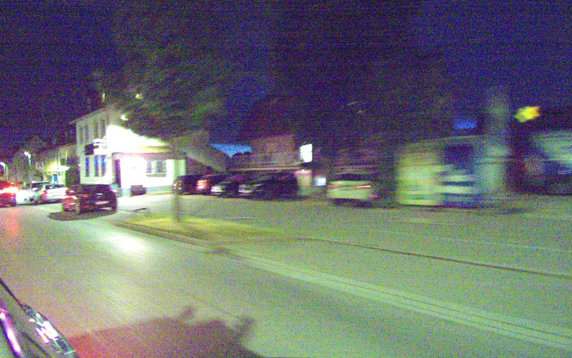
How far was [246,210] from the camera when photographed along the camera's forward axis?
12.4 m

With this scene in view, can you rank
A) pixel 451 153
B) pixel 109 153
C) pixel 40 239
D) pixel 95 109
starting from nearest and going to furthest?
pixel 40 239 < pixel 451 153 < pixel 109 153 < pixel 95 109

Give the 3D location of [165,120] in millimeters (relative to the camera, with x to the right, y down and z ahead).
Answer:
(-3452, -1656, 8846)

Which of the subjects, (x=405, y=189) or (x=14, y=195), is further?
(x=14, y=195)

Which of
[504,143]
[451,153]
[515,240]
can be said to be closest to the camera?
[515,240]

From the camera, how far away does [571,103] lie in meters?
36.8

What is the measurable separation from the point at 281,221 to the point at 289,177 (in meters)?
10.3

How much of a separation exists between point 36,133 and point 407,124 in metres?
84.4

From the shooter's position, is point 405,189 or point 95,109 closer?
point 405,189

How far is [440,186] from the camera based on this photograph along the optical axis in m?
9.89

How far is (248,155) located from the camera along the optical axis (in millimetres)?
28463

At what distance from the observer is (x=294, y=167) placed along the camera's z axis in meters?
24.7

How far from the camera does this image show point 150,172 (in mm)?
25645

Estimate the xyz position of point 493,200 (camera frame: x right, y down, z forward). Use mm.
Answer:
(6917, 715, 9688)

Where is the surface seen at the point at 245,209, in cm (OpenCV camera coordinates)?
(-151, 129, 1256)

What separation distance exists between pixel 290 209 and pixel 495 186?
23.2 feet

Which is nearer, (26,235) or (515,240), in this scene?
(515,240)

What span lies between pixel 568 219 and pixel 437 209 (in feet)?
10.3

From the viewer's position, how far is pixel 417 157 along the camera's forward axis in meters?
10.6

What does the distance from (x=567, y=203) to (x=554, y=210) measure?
1759mm

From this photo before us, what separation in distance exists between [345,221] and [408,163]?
3847 millimetres

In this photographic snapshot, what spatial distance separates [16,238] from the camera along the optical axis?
8079mm

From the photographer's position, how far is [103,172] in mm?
25316
